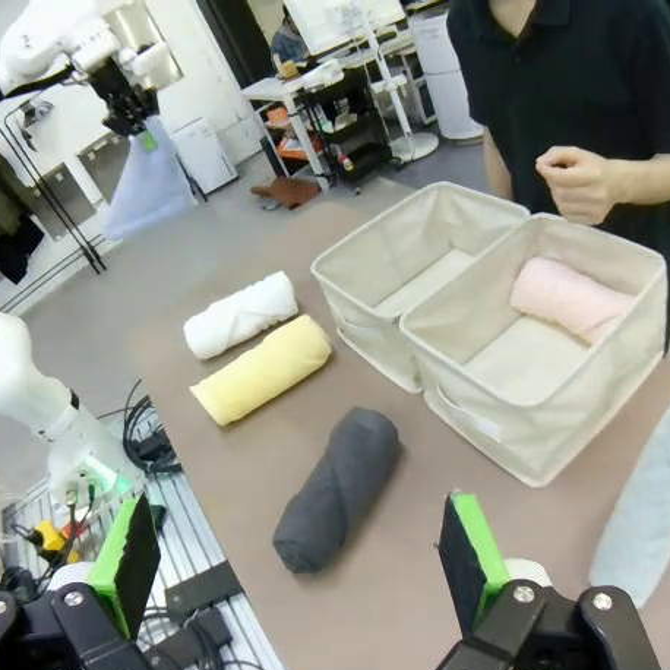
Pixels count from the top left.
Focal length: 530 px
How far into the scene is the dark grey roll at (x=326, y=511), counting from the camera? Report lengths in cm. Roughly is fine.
56 cm
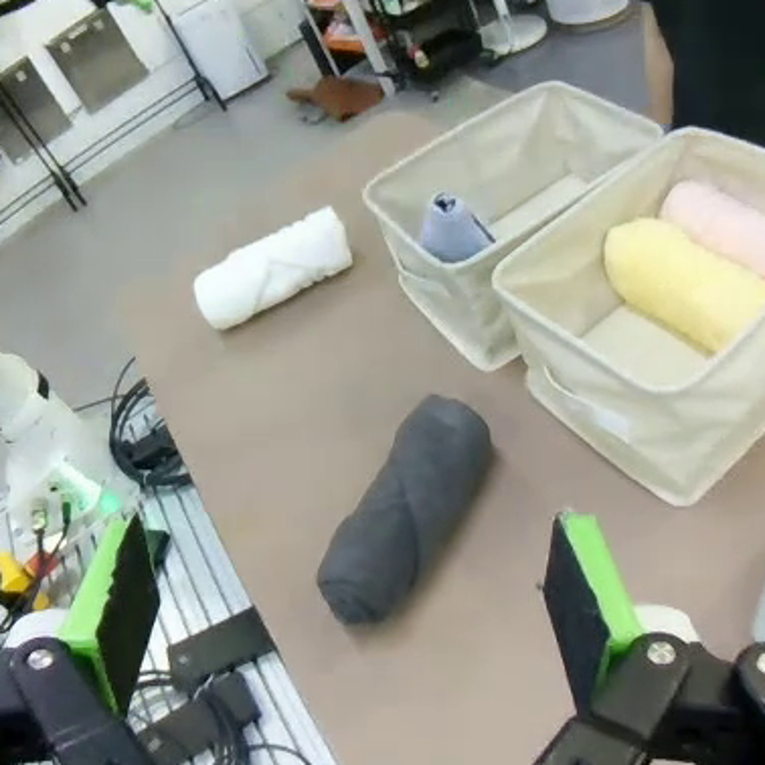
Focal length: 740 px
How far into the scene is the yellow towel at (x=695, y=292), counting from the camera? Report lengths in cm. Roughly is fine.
60 cm
